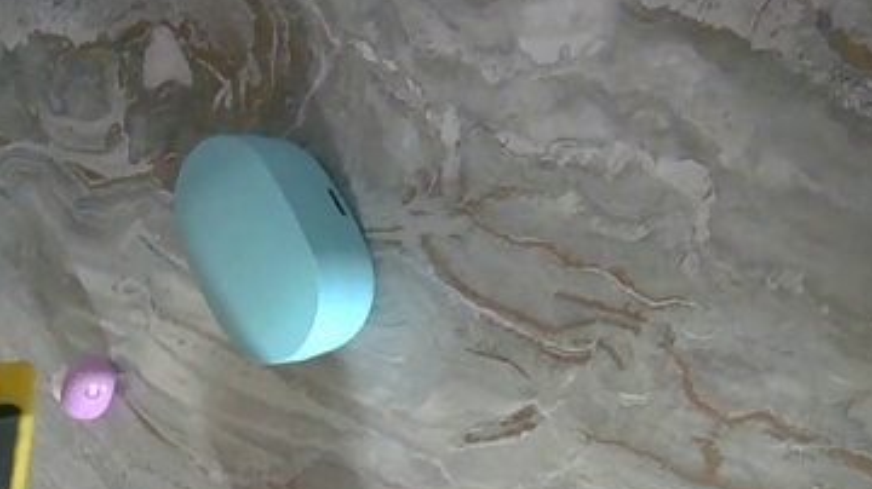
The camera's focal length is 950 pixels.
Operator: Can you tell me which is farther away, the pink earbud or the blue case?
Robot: pink earbud
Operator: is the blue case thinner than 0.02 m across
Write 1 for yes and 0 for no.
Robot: 0
